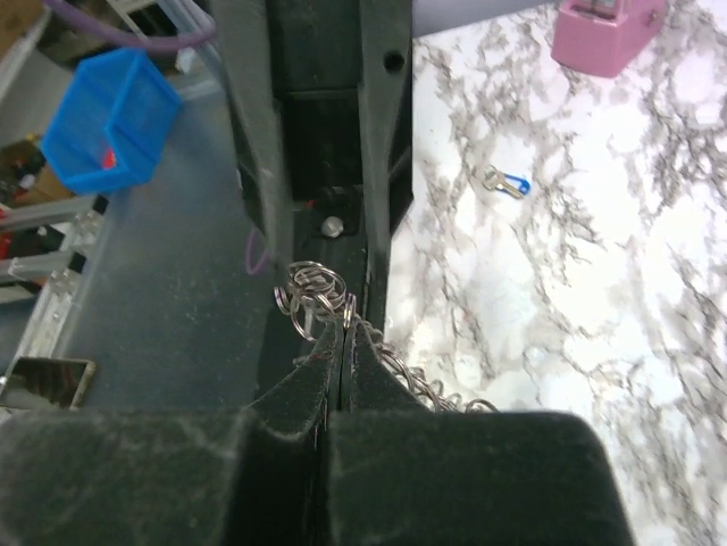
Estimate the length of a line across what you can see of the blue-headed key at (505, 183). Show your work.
Physical span ≈ 5.6 cm
Edge pixels: (484, 176), (528, 192)
Apparent span = sqrt((528 - 484)^2 + (192 - 176)^2) = 47 px
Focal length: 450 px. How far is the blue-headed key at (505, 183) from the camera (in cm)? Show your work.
Distance = focal length * physical span / apparent span = 450 * 5.6 / 47 = 53.6 cm
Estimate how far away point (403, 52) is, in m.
0.17
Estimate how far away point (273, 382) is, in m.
0.52
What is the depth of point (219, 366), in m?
0.56
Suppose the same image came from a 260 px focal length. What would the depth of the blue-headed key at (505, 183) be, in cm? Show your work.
Distance = focal length * physical span / apparent span = 260 * 5.6 / 47 = 31.0 cm
